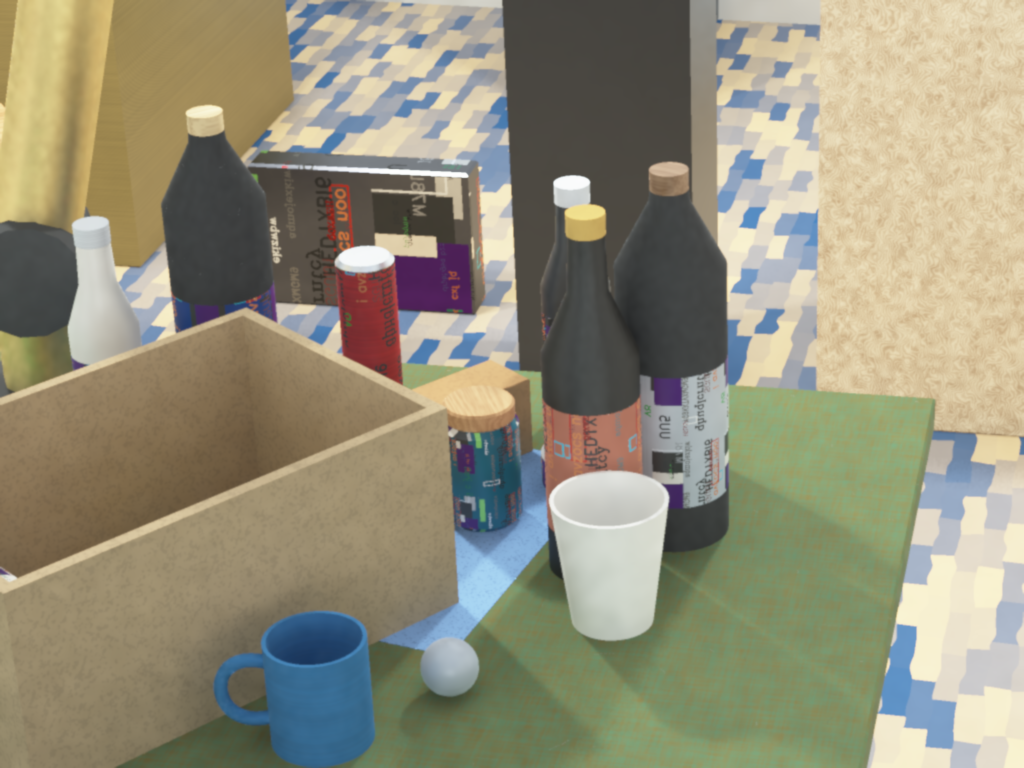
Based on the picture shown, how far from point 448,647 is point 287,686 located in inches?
5.37

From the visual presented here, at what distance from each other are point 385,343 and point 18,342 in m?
0.325

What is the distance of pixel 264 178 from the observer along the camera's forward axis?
151.33 inches

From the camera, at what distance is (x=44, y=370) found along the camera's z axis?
7.244 feet

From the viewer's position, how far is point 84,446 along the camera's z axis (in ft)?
6.437

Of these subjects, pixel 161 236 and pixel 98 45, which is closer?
pixel 98 45

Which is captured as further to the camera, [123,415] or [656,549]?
[123,415]

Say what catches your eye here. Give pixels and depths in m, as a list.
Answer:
- bottle [588,371]: 1.866 m

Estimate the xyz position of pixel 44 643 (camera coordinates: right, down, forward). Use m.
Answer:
(-0.316, 0.175, 1.679)

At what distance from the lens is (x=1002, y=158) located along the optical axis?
325.0 cm

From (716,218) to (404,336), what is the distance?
1.751 feet

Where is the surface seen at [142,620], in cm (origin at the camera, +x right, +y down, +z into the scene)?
(-25.7, 16.5, 172.9)

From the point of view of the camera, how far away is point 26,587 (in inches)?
65.12

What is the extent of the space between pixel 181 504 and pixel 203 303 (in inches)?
6.75

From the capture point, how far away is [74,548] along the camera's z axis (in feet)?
6.520

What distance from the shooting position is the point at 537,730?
1773mm

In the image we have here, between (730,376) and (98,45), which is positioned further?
(730,376)

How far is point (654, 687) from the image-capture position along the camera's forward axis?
181.6 centimetres
